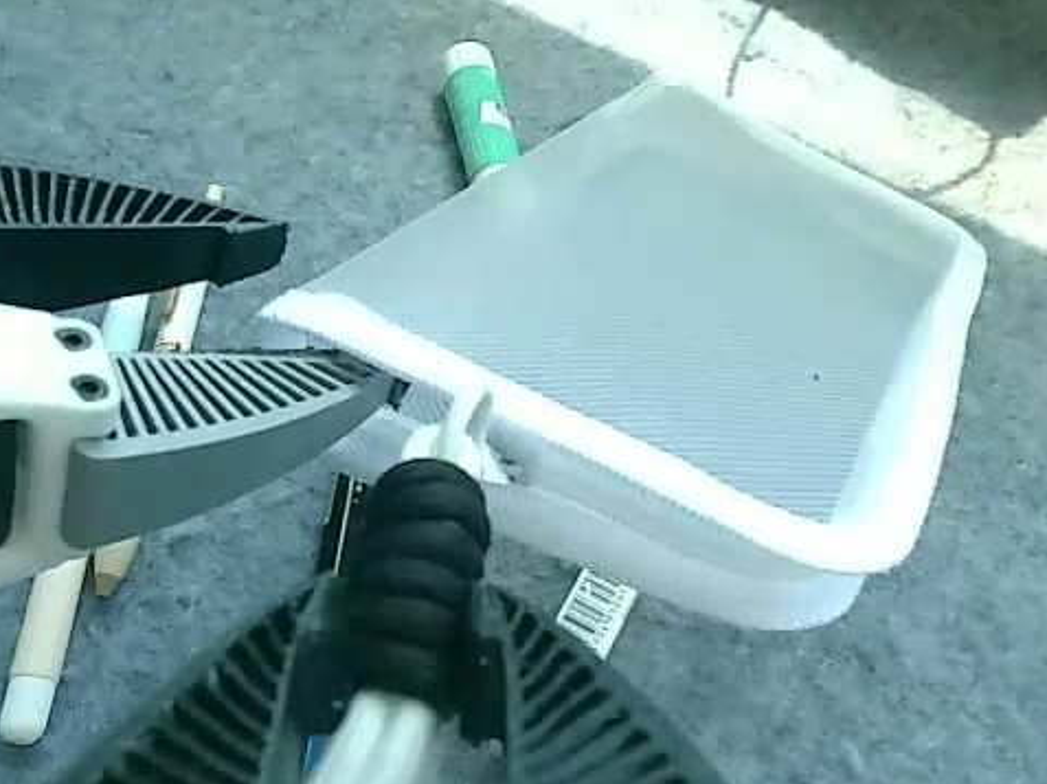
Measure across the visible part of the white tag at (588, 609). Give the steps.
Real size ≈ 1.6 cm
Edges: (565, 597), (622, 626)
Size in the image = √((622 − 565)² + (626 − 597)²) = 64 px
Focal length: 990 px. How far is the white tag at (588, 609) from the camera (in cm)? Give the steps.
Distance from the camera = focal length × real size ÷ size in the image = 990 × 1.6 ÷ 64 = 24.8 cm
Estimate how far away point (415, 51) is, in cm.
37.7
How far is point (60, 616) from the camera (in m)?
0.26
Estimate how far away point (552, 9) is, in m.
0.39
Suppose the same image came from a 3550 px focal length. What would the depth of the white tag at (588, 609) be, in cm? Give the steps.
Distance from the camera = focal length × real size ÷ size in the image = 3550 × 1.6 ÷ 64 = 88.8 cm
